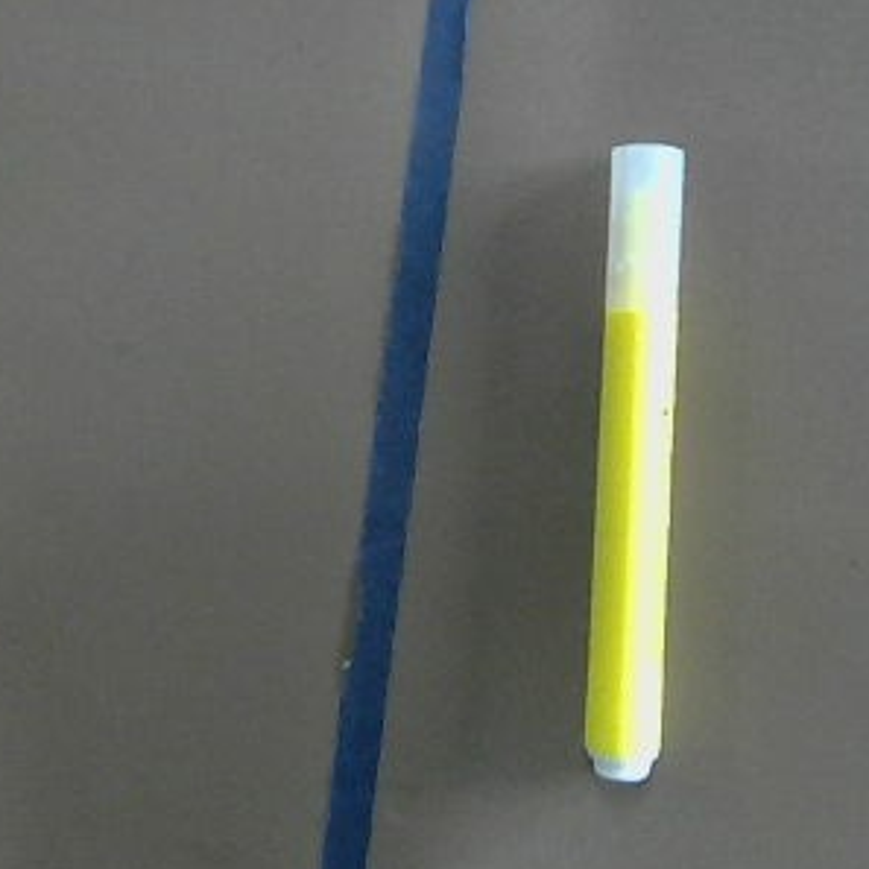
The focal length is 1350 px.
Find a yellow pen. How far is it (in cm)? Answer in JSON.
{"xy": [648, 168], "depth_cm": 28.7}
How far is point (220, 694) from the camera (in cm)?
29.3
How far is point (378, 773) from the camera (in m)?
0.293
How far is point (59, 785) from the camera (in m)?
0.292
